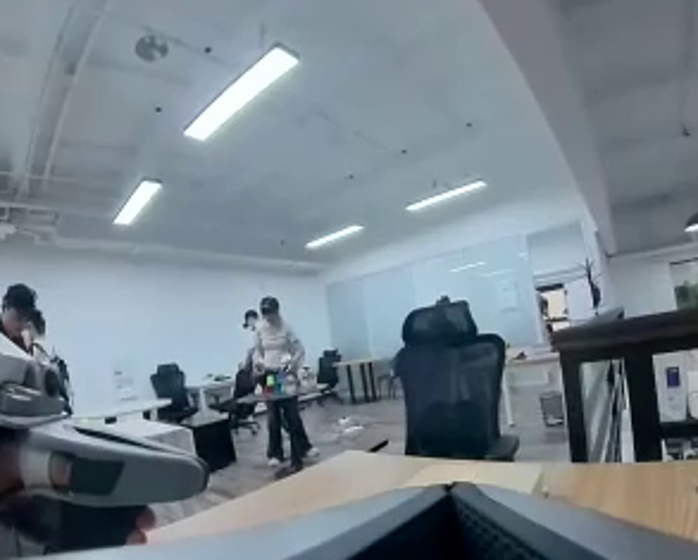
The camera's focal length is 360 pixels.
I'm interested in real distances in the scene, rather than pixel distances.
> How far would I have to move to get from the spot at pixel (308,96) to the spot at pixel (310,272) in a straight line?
3.99 meters
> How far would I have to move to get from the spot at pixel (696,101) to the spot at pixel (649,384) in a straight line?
4.70 meters
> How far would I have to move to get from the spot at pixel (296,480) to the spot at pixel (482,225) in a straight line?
5.17 meters
